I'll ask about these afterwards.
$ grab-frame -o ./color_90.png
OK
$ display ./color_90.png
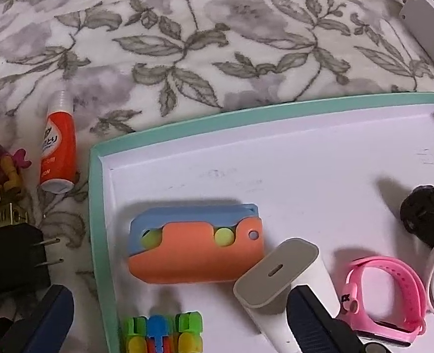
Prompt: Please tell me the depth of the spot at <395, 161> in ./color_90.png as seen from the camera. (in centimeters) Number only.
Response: 19.8

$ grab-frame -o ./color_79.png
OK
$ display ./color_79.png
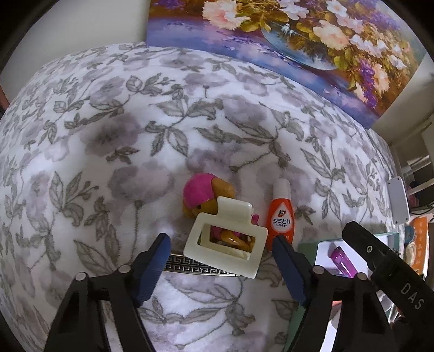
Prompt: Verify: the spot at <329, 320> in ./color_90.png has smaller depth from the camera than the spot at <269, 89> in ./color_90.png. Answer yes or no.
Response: yes

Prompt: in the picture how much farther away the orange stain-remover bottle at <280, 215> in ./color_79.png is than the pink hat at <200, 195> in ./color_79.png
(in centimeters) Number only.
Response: 2.6

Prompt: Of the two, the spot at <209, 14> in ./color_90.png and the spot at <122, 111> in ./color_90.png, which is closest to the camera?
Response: spot at <122, 111> in ./color_90.png

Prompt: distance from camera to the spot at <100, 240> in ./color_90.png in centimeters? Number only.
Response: 14.8

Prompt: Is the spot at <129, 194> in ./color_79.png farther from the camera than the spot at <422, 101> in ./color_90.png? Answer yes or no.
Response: no

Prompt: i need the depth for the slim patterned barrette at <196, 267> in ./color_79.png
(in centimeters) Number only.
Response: 12.0

